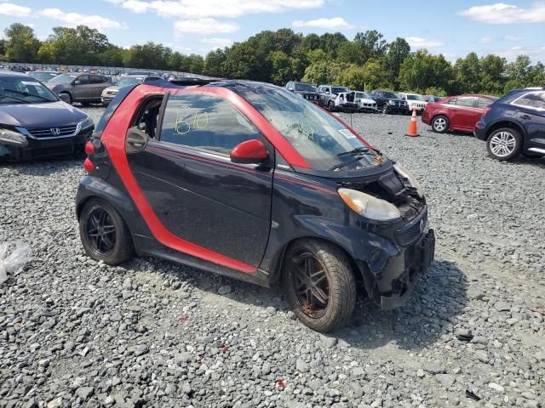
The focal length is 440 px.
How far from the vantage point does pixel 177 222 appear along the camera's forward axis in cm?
372

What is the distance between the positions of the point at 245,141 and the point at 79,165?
6.34m

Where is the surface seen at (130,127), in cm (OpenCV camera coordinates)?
(-127, -68, 393)

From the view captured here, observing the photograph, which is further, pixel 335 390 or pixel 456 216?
pixel 456 216

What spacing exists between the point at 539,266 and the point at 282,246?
2994mm

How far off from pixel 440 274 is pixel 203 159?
8.32 ft

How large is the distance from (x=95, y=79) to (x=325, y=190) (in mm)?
20571

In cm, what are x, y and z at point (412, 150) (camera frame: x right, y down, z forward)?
(364, -140, 1137)

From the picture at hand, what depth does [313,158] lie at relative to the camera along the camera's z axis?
3.31 m

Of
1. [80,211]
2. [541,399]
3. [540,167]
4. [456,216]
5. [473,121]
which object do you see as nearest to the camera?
[541,399]

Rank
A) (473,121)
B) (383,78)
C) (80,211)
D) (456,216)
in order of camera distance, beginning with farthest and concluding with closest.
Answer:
(383,78)
(473,121)
(456,216)
(80,211)

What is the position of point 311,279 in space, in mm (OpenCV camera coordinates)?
(287, 558, 3242)

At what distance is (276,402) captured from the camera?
2611 millimetres

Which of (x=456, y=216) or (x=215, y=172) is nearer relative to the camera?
(x=215, y=172)

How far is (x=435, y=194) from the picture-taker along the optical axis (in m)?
7.03

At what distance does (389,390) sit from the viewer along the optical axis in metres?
2.72

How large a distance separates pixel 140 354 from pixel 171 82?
237 centimetres

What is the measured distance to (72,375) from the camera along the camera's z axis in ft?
9.10

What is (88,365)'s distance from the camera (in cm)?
286

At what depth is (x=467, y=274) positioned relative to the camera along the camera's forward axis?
4.29 m

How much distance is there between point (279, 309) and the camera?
356cm

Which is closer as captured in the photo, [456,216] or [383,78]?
[456,216]

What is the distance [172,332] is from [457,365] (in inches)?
79.6
